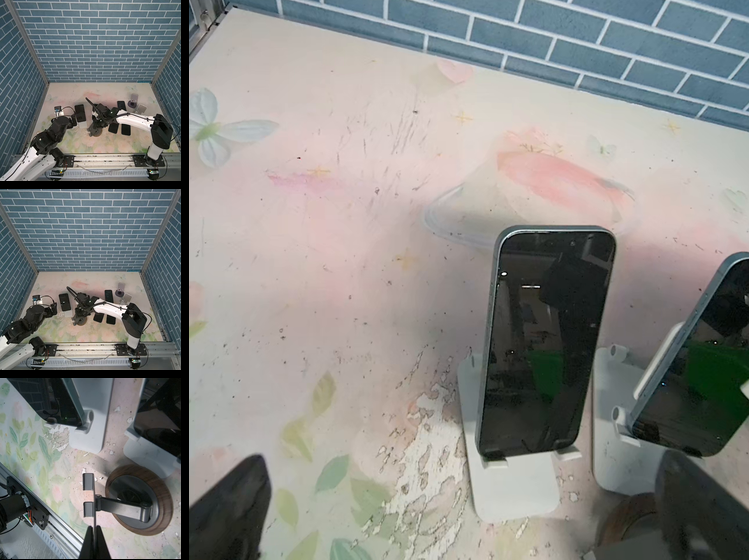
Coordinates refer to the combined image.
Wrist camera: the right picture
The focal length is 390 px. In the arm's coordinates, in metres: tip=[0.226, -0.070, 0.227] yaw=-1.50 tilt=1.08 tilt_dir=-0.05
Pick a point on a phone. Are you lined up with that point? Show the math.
Phone: pixel (545, 345)
Where the gripper would land, going straight down: (386, 512)
Gap right in the picture ≈ 0.078 m
Gap up in the picture ≈ 0.074 m
Picture right, in the arm's axes = (cos(yaw), sin(yaw)) = (cos(-1.50), sin(-1.50)) = (0.071, -0.997)
Picture up, in the arm's axes = (-sin(yaw), cos(yaw)) = (0.997, 0.071)
Move = gap right × picture right + gap up × picture up = 0.078 × (0.071, -0.997) + 0.074 × (0.997, 0.071) = (0.079, -0.073) m
New position = tip + move = (0.226, -0.070) + (0.079, -0.073) = (0.305, -0.143) m
Length of the move = √(0.079² + (-0.073)²) = 0.108 m
Lined up (within 0.02 m)? 0.108 ≥ 0.02, so no
